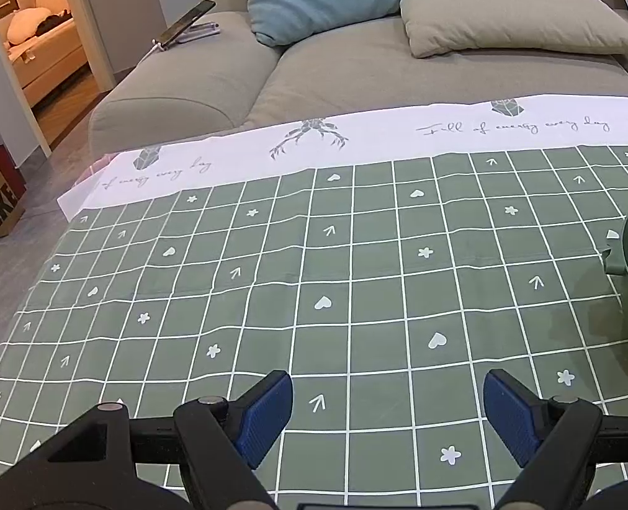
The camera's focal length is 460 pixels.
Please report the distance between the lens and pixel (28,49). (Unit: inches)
The z-distance from the camera to pixel (28,49) is 104.7 inches.
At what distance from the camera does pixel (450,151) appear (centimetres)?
Pixel (450,151) is at a depth of 55.4 centimetres.
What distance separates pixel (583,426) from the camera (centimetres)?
Pixel (583,426) is at a depth of 7.6 centimetres.
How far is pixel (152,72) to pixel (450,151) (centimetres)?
The Euclidean distance from pixel (152,72) to pixel (450,151) measures 63.7 centimetres.
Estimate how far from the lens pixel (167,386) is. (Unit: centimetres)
The z-distance from the camera to pixel (167,386) is 38.3 centimetres.
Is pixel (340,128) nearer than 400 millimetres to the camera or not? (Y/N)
N
